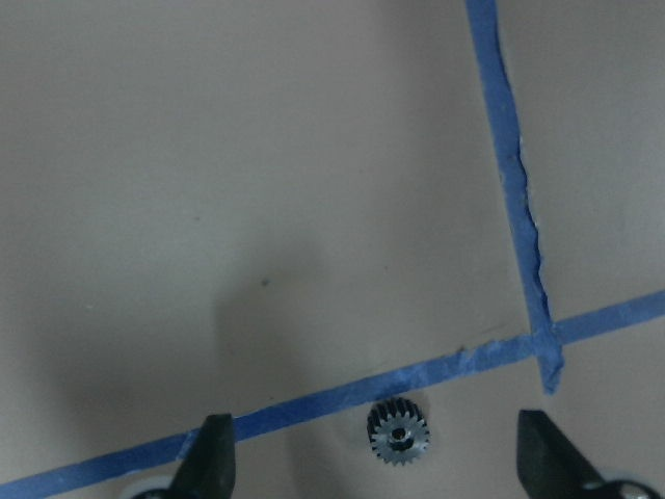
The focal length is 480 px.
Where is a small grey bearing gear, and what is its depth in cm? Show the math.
Pixel: (398, 431)
Opposite edges: (388, 399), (406, 461)
Size in the image = √((406 - 388)² + (461 - 399)²) = 65 px
True size ≈ 2.2 cm
Distance = focal length · true size / size in the image = 480 · 2.2 / 65 = 16.2 cm
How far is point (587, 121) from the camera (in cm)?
16.6
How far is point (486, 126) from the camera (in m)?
0.17
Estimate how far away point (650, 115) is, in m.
0.17
